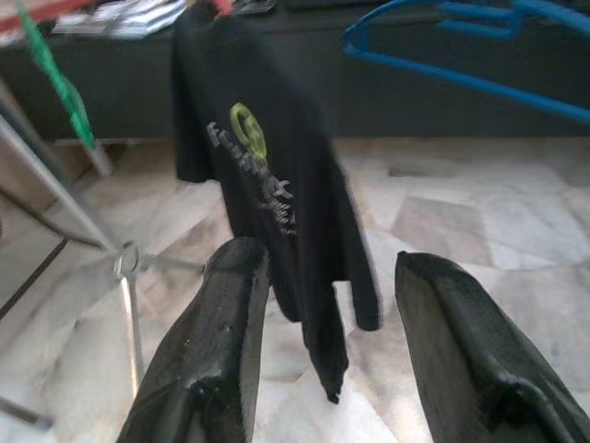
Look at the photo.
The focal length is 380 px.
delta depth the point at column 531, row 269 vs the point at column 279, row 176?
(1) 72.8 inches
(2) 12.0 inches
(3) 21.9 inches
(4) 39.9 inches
3

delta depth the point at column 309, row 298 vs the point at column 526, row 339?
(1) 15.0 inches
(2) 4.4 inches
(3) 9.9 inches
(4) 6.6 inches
1

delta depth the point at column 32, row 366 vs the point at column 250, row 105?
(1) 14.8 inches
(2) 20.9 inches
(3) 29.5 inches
2

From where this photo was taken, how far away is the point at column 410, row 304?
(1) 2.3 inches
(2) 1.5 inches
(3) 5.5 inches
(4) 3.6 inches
4

